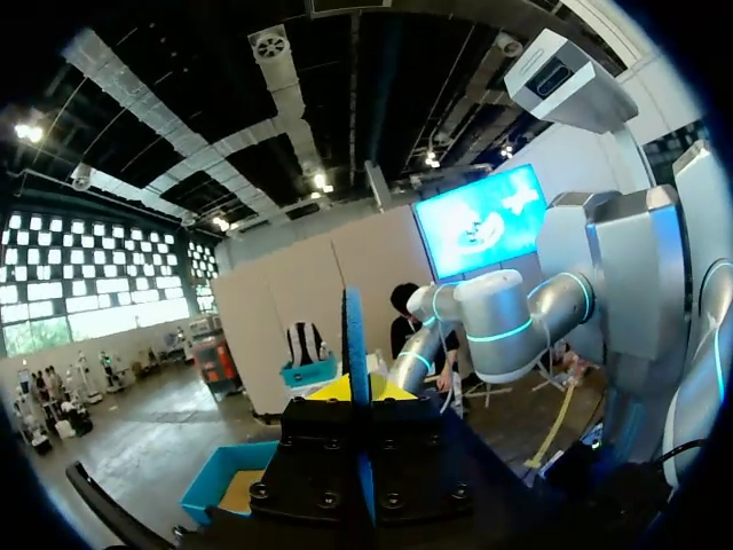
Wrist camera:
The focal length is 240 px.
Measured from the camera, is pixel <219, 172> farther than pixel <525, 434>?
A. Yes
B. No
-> A. Yes
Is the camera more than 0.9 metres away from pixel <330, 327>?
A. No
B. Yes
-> B. Yes
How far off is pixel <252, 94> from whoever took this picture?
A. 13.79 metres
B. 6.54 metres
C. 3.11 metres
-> C. 3.11 metres
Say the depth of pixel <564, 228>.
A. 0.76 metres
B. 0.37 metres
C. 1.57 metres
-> B. 0.37 metres
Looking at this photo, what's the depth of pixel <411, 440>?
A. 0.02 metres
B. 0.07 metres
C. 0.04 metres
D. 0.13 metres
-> B. 0.07 metres
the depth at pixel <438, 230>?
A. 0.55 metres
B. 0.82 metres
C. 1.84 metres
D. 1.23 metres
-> C. 1.84 metres
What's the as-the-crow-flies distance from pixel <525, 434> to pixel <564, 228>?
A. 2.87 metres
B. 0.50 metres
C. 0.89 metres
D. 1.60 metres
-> D. 1.60 metres
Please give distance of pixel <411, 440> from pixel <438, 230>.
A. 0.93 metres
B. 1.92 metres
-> B. 1.92 metres
